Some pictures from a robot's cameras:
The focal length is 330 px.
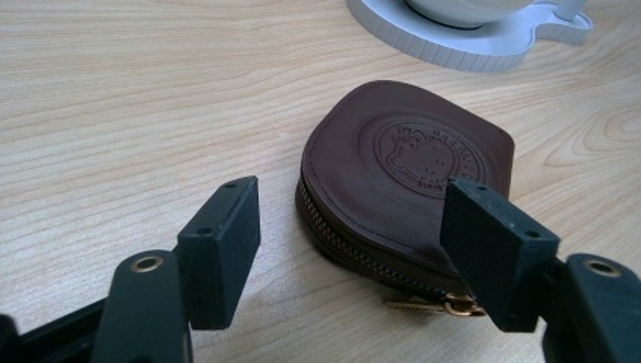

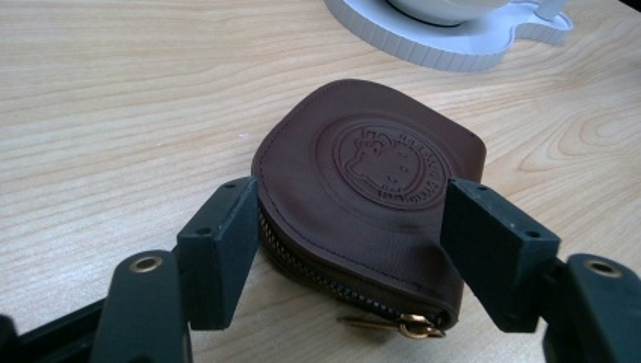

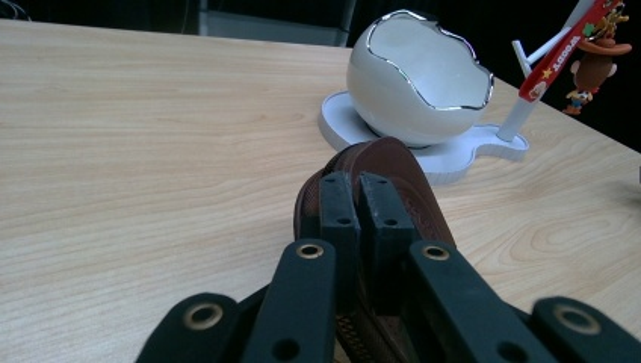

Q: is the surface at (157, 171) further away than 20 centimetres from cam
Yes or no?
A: yes
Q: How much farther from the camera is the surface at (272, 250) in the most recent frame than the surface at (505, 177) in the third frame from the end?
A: 6.1 centimetres
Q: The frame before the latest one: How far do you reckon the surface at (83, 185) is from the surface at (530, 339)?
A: approx. 18.7 centimetres
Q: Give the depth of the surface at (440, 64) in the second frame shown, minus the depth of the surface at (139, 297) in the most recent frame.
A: 7.7 centimetres
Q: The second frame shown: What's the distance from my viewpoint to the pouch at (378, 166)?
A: approx. 13.1 centimetres
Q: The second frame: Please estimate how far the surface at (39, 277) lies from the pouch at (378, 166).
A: approx. 12.3 centimetres
